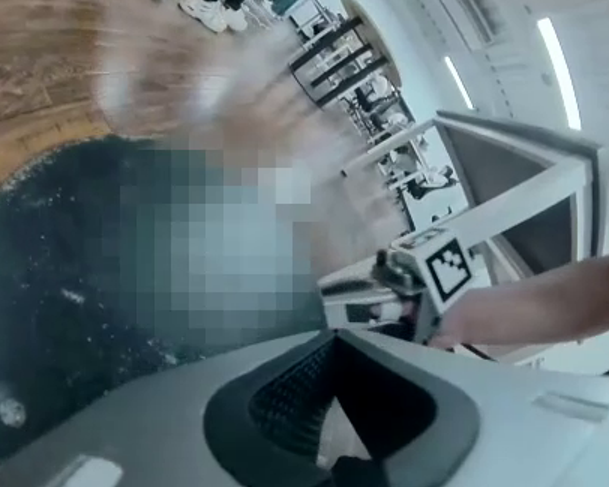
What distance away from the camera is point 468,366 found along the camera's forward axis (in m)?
0.06

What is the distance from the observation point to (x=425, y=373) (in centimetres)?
6.5

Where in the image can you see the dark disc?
(59,294)

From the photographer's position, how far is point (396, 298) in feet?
0.66

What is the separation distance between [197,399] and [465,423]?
76 millimetres

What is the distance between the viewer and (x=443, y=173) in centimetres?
284.7

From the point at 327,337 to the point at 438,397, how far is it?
59 mm

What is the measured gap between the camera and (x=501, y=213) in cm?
30.6

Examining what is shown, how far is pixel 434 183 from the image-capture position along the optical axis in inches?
112.93

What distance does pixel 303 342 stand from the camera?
0.342 feet

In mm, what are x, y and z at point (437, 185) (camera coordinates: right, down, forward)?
(1909, -842, 2854)

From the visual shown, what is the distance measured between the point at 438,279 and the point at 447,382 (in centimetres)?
15.4

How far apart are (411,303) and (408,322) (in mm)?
24

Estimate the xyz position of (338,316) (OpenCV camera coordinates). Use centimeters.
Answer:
(3.0, 6.9, 20.5)

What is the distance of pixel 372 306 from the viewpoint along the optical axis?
20.0 centimetres
